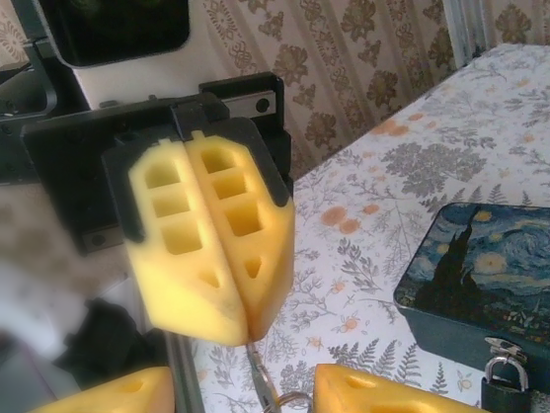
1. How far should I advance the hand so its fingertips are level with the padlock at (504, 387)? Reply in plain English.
Approx. 0.139 meters.
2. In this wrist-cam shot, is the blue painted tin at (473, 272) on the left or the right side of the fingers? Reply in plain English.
Right, I think.
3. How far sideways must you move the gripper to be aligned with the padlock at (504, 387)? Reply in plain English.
Something like 0.198 meters right.
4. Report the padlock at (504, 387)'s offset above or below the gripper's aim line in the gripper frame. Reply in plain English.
0.150 meters down.
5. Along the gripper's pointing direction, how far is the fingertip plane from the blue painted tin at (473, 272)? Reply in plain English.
The blue painted tin at (473, 272): 0.199 meters.
